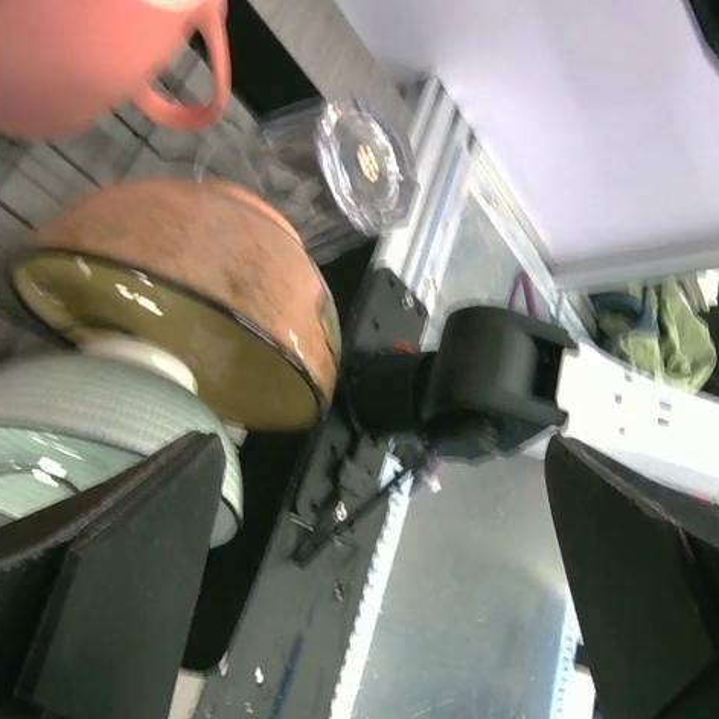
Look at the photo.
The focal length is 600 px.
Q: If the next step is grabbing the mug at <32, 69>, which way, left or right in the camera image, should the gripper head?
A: left
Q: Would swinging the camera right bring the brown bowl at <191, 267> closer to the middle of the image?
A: no
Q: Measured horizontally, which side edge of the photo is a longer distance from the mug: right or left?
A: right
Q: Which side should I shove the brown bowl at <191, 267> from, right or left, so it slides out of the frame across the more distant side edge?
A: left
